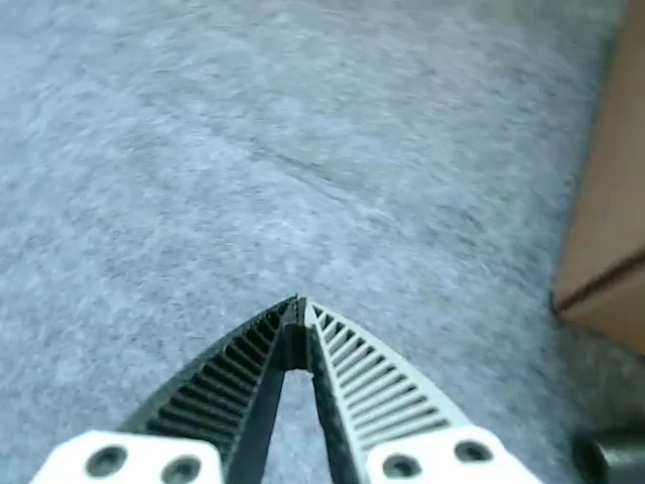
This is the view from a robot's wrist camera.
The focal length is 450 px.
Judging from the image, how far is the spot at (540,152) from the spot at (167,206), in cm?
They're about 15.8 cm apart.
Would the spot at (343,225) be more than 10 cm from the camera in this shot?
Yes.
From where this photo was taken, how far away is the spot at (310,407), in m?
Somewhere near 0.147 m.
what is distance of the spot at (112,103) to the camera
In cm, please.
Maybe 20.0 cm.
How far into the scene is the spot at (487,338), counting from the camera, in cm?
It's about 16.0 cm away.
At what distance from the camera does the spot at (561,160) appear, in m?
Approximately 0.196 m.
